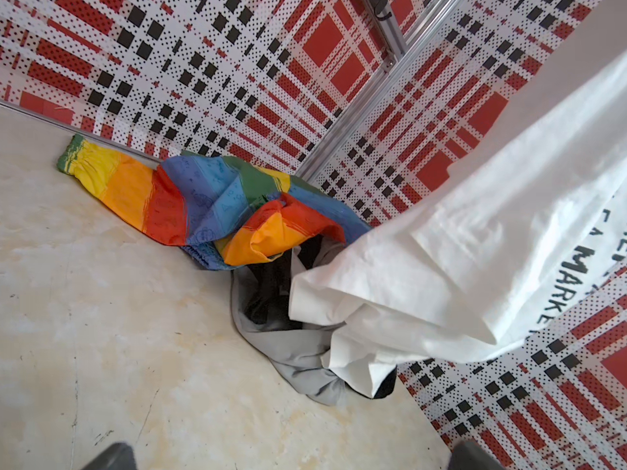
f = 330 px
<question>After spinning the image half a turn, is the rainbow-striped cloth at 218,206 on the right-hand side?
[a] yes [b] no</question>
<answer>[a] yes</answer>
<question>Is the rainbow-striped cloth at 218,206's pixel x-coordinate less than half the image width?
[a] yes [b] no</question>
<answer>[a] yes</answer>
<question>Hit the white cloth at 440,287 sideways toward the nearest side edge of the frame. Which way is that, right or left?
[a] right [b] left</question>
<answer>[a] right</answer>
